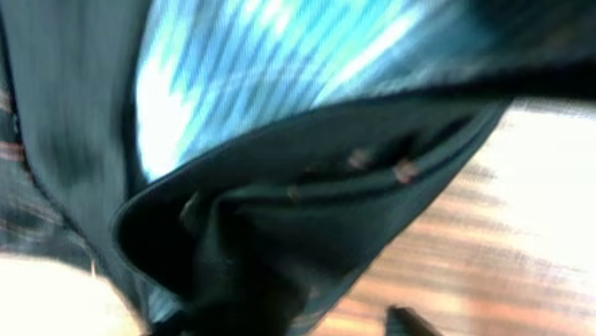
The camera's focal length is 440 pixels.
Query: Determine whether the spot at (189, 75) is located at a distance greater than 7.7 centimeters from the camera. Answer yes or no.
Result: Yes.
Query: How far is the spot at (529, 38) from me, looking through this camera? Reply in plain English.
Result: The camera is 9.1 centimeters from the spot at (529, 38).
Query: Answer this for the image: the spot at (547, 57) closer to the camera than the spot at (177, 199)? Answer yes or no.
Result: Yes.
Query: What's the distance from my viewpoint to the spot at (57, 113)? Reply in plain English.
Result: Somewhere near 11.0 centimeters.
Query: Need depth of the spot at (227, 109) from the camera. Reply in plain English.
Result: About 10.6 centimeters.
Query: Depth estimate for the spot at (388, 23), please. Reply in plain English.
Result: The depth is 9.2 centimeters.
Query: How far off is the spot at (227, 109) from the spot at (189, 75)? Reply in plain English.
Result: About 1.2 centimeters apart.
Query: how far the spot at (177, 199) from the spot at (57, 113)
Reply in plain English.
Result: Around 3.8 centimeters, point to point.
